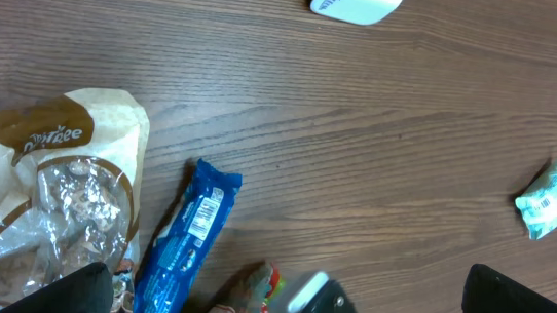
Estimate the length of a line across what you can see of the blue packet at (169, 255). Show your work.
Actual size ≈ 4.4 cm
Opposite edges: (153, 247), (197, 270)
Size in pixels = √((197 - 153)² + (270 - 247)²) = 50 px
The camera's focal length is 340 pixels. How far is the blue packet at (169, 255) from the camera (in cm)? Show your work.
Distance from the camera = focal length · actual size / size in pixels = 340 · 4.4 / 50 = 29.9 cm
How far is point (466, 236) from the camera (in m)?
0.488
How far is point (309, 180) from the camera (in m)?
0.380
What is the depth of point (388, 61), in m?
0.413
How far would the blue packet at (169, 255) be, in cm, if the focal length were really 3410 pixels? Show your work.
Distance from the camera = focal length · actual size / size in pixels = 3410 · 4.4 / 50 = 300.1 cm
